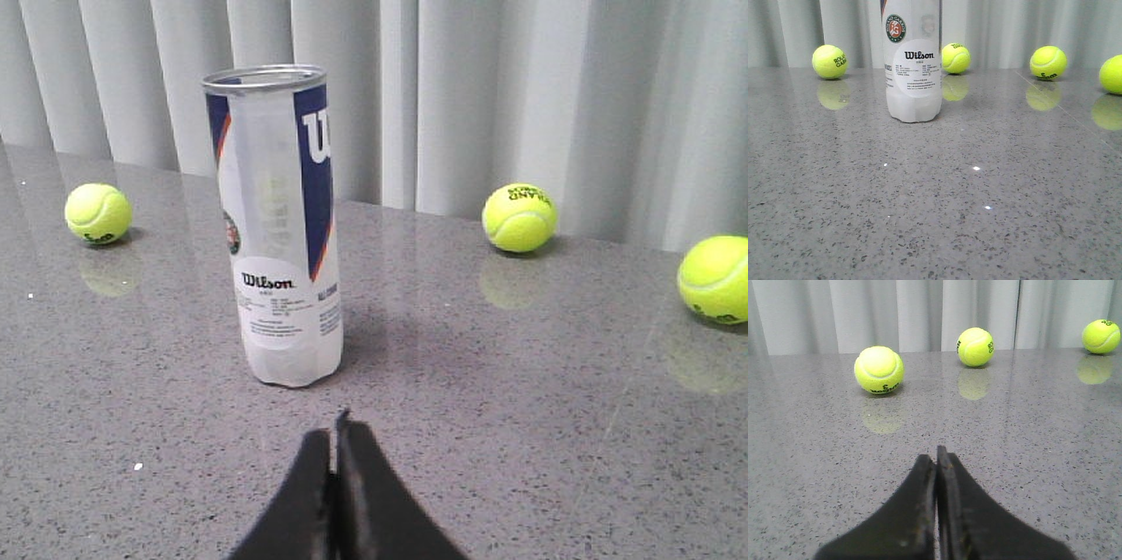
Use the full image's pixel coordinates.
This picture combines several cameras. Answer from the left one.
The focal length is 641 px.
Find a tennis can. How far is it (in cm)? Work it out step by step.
Location: (276, 226)
Edge pixels: (227, 234), (334, 218)
Size in the image = sqrt((334 - 227)^2 + (234 - 218)^2) = 108 px
True size ≈ 6.9 cm
Depth = focal length * true size / size in the image = 641 * 6.9 / 108 = 41.0 cm
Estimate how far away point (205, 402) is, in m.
0.45
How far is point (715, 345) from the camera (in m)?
0.48
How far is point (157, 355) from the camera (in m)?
0.51
